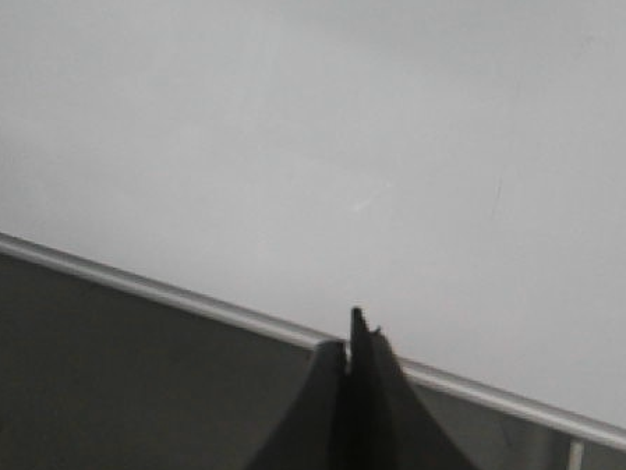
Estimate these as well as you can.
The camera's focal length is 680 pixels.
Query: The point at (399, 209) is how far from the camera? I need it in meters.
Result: Approx. 0.424 meters
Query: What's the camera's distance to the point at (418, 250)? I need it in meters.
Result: Approx. 0.437 meters
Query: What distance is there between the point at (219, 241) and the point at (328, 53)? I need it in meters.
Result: Approx. 0.163 meters
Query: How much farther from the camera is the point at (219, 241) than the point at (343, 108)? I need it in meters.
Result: Approx. 0.083 meters
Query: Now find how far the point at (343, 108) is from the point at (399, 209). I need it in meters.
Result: Approx. 0.074 meters
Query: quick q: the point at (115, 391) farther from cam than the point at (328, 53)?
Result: Yes
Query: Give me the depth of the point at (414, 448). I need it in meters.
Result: Approx. 0.080 meters
